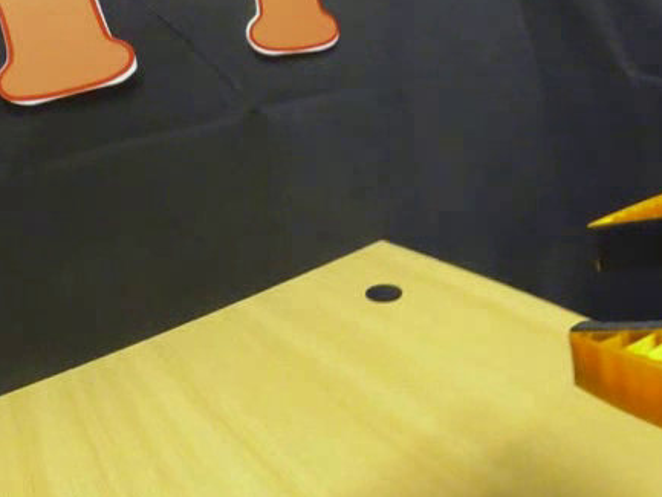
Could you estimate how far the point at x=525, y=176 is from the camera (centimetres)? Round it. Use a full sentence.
The point at x=525, y=176 has a depth from the camera of 111 centimetres.
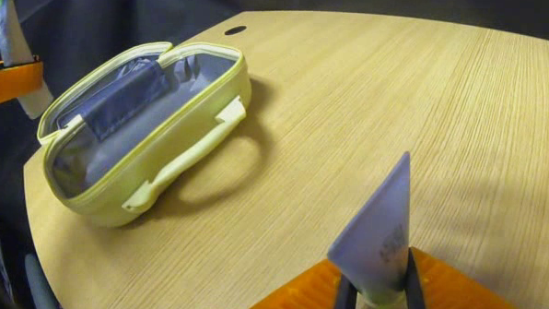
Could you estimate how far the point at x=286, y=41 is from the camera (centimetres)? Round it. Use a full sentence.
The point at x=286, y=41 has a depth from the camera of 53 centimetres.
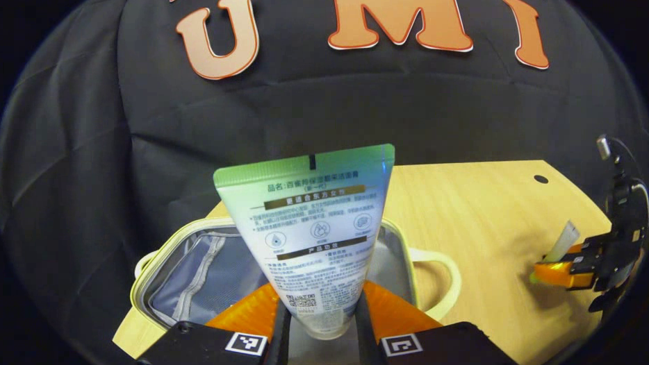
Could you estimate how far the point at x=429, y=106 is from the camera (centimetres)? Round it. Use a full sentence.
The point at x=429, y=106 has a depth from the camera of 52 centimetres.
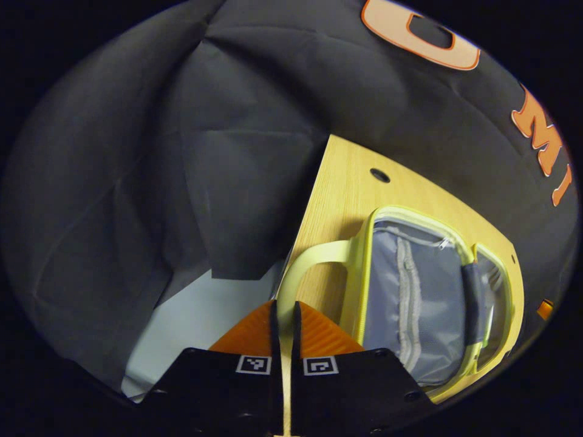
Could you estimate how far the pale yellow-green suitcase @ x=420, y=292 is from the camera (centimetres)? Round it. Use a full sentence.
The pale yellow-green suitcase @ x=420, y=292 has a depth from the camera of 19 centimetres.
